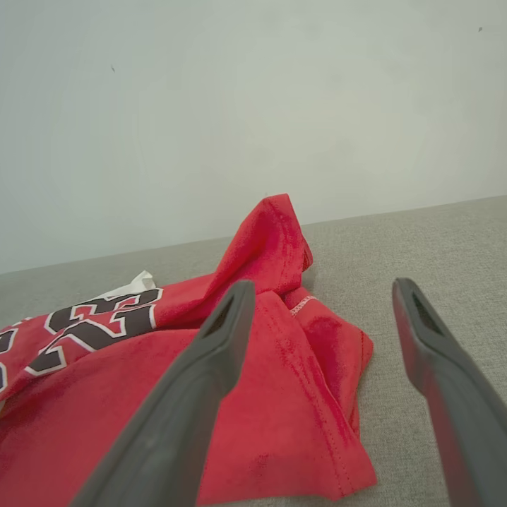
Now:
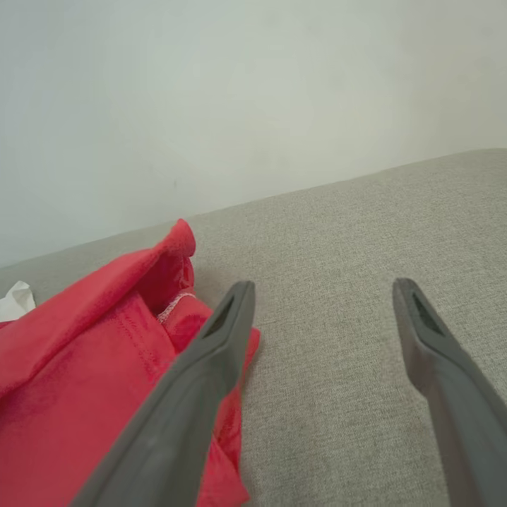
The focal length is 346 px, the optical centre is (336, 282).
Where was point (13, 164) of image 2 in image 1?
[132, 166]
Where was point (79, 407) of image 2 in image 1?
hidden
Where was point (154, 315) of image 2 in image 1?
[288, 309]
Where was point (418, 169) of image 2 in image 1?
[506, 203]
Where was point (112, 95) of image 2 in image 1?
[224, 114]
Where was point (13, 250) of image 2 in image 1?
[118, 241]
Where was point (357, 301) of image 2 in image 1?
[459, 325]
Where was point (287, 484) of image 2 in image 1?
[404, 480]
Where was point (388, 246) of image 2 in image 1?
[485, 276]
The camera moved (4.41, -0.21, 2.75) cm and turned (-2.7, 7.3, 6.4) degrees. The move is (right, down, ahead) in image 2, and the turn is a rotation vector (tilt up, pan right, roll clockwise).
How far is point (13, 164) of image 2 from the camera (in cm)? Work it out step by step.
In image 1: (132, 166)
Lens distortion: too large to triangulate
Estimated depth ≈ 52.6 cm
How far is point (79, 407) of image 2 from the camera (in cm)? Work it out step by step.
In image 1: hidden, so can't triangulate
Estimated depth ≈ 17.3 cm
